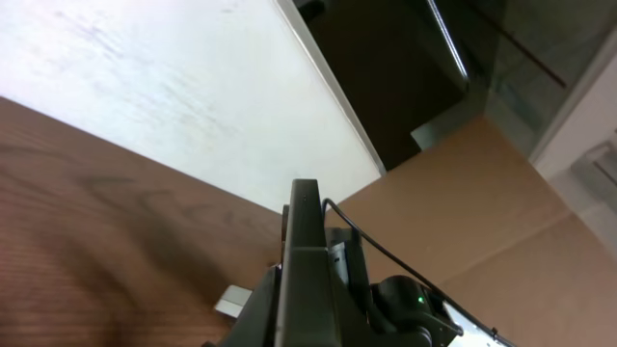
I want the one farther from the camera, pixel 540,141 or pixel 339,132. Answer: Pixel 540,141.
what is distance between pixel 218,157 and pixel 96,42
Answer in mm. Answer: 325mm.
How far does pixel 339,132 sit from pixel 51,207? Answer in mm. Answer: 605mm.
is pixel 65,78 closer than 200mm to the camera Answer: No.
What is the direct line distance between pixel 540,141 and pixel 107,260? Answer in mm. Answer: 2417mm.
